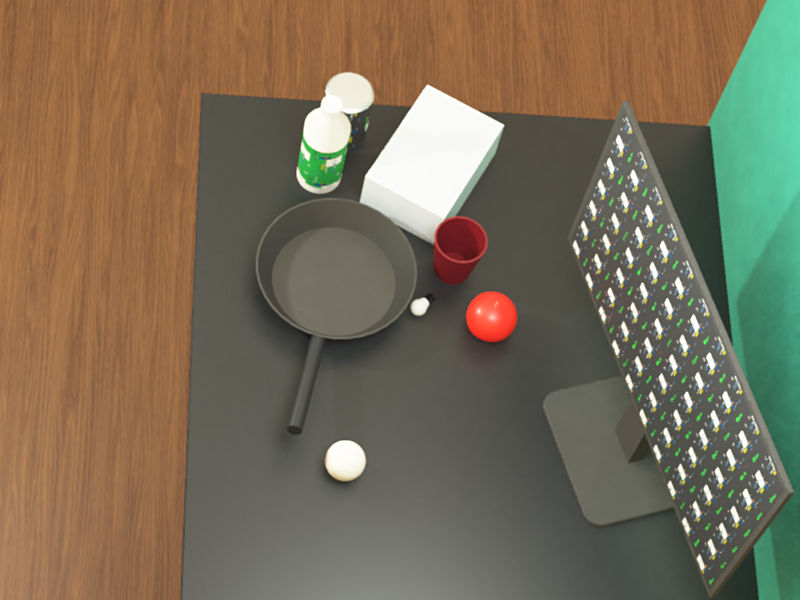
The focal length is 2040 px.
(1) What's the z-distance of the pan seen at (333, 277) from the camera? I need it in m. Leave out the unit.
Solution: 3.06
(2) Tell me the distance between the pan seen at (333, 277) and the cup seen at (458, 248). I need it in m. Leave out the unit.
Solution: 0.20
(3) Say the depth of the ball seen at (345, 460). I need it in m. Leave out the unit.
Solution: 2.86
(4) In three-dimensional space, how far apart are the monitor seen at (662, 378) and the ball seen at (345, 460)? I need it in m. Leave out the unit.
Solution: 0.46
